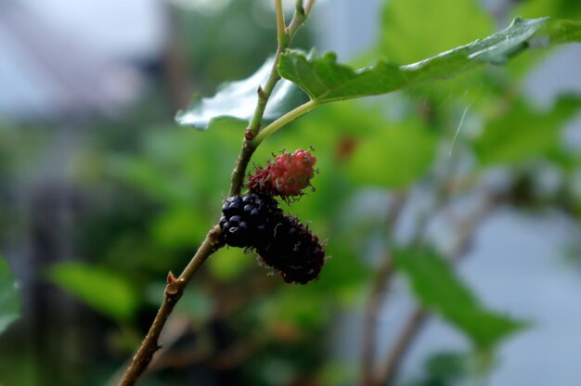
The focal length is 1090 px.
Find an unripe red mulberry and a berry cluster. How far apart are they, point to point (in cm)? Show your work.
Unripe red mulberry: pixel (284, 174), depth: about 24.4 cm
Berry cluster: pixel (273, 223), depth: about 24.4 cm
Offset across the image: about 1.1 cm
Depth offset = 24.4 - 24.4 = 0.0 cm
Straight-line distance = sqrt(offset across the image^2 + depth offset^2) = sqrt(1.1^2 + 0.0^2) = 1.1 cm
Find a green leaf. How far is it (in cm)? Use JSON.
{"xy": [242, 101], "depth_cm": 27.6}
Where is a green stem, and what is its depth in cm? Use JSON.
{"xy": [284, 121], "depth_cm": 23.3}
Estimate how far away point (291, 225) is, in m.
0.245
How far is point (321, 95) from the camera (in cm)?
23.5
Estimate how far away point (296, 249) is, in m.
0.243
